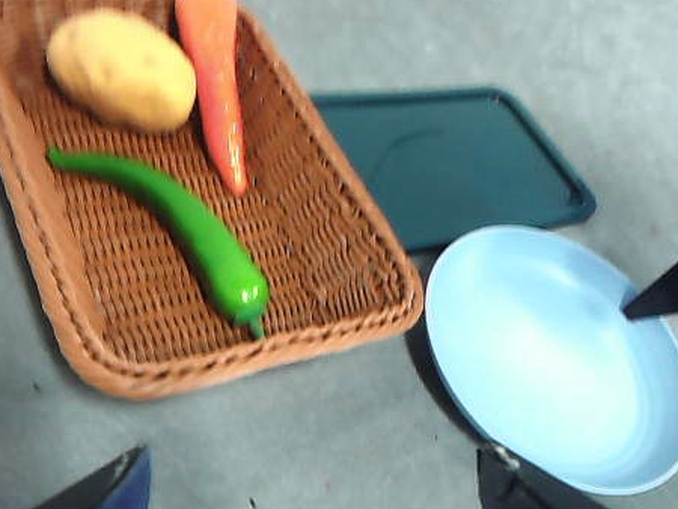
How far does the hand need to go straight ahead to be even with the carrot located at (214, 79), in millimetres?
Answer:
350 mm.
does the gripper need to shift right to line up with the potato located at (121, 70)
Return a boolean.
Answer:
False
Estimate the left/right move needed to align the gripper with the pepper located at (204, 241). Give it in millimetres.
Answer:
Left 63 mm.
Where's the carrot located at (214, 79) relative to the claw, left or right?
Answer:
Left.
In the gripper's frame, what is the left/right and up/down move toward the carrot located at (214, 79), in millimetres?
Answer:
Left 65 mm and up 67 mm.
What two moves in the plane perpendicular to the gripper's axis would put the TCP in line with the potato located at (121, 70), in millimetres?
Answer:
Left 115 mm and up 72 mm.
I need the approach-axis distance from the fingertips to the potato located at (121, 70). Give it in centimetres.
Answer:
31.5 cm.
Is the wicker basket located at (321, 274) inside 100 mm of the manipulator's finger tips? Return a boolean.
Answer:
False
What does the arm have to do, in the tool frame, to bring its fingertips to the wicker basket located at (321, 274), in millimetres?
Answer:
Right 3 mm, down 44 mm and forward 287 mm.
